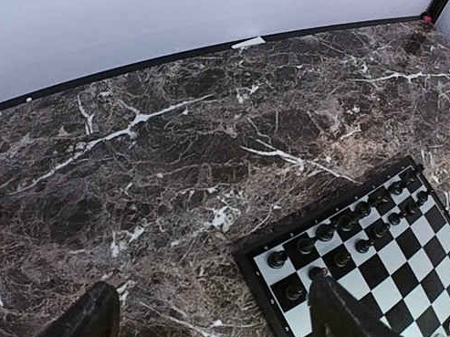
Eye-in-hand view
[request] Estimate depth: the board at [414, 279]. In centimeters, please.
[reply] 27.5 centimetres
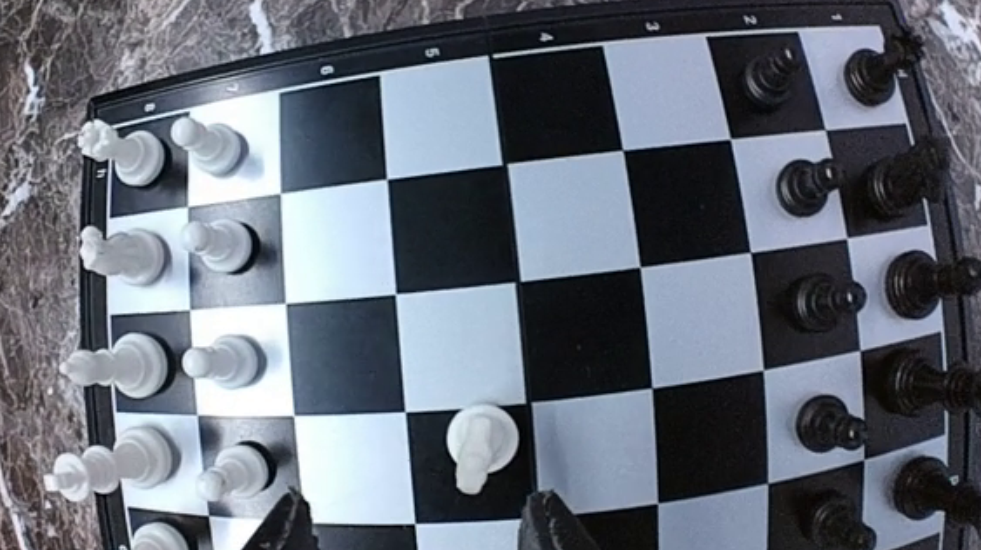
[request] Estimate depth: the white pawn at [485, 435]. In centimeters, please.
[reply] 13.7 centimetres
